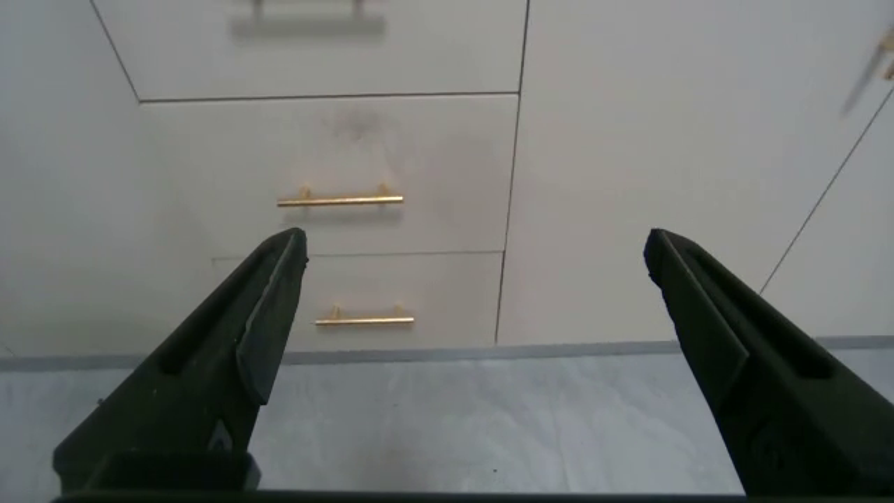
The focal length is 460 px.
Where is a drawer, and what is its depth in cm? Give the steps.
Location: (203, 49)
Edges: (116, 49), (521, 49)
Apparent size = 521 - 116 = 405 px
Real size ≈ 35.8 cm
Distance from the camera = focal length × real size / apparent size = 460 × 35.8 / 405 = 40.7 cm
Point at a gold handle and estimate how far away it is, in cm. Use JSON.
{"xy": [398, 319], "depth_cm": 60.6}
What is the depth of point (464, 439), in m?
0.679
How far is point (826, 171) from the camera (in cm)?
49.3
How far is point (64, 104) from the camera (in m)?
0.433
